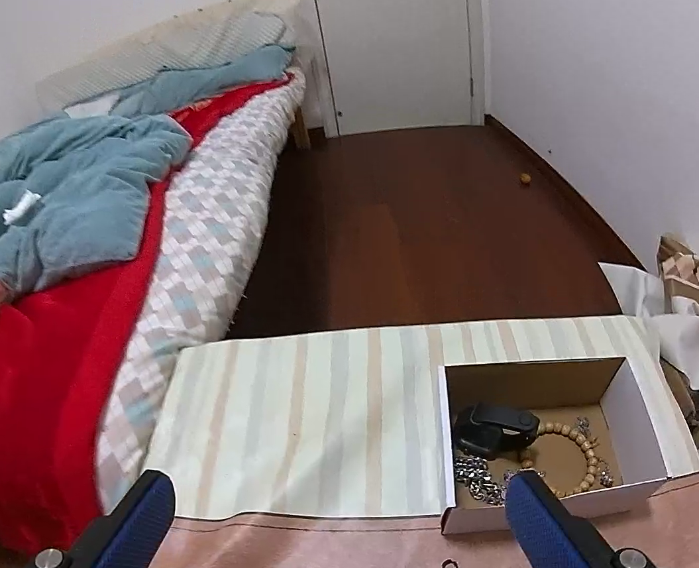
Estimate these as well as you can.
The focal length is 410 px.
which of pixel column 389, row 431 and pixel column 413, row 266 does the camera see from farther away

pixel column 413, row 266

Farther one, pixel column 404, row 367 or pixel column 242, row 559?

pixel column 404, row 367

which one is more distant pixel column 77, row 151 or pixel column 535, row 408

pixel column 77, row 151

